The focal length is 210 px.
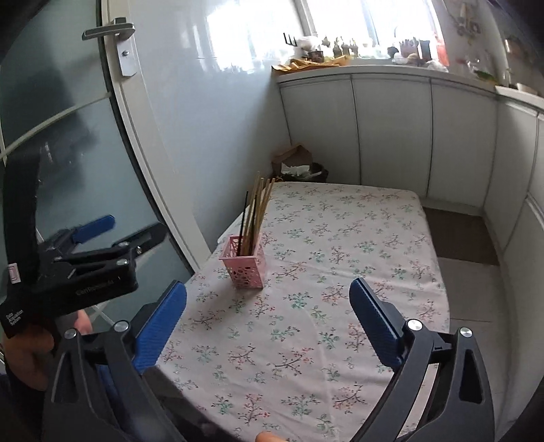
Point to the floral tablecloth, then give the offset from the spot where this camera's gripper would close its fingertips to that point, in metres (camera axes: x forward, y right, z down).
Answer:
(339, 254), offset (0.345, 0.169, 0.033)

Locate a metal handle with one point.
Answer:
(109, 30)

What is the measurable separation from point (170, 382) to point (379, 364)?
14.61 inches

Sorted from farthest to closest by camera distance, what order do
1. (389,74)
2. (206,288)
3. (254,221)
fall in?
(389,74)
(206,288)
(254,221)

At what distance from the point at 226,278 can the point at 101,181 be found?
1.185 feet

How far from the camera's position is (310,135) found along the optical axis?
106.6 cm

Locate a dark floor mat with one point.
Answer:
(459, 235)

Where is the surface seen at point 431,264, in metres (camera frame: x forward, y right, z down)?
(0.367, 0.373, 0.088)

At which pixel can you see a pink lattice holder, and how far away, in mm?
(243,262), 405 mm

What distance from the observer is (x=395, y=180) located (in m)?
0.95

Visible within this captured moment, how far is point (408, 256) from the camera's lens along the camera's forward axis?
1.342ft

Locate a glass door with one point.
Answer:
(68,163)

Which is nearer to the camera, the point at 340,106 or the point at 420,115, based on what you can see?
the point at 420,115

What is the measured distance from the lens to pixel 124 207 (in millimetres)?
370

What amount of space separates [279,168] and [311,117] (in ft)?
1.11

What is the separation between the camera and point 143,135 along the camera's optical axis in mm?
357

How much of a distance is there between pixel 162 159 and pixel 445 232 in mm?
1218

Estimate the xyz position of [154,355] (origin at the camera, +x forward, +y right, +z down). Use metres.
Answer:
(0.072, -0.053, 0.060)

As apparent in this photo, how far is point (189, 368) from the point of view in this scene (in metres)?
0.31

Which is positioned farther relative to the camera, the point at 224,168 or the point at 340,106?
the point at 340,106

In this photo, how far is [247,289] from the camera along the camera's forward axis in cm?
45.0

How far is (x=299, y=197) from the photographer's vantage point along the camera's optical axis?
2.364 feet
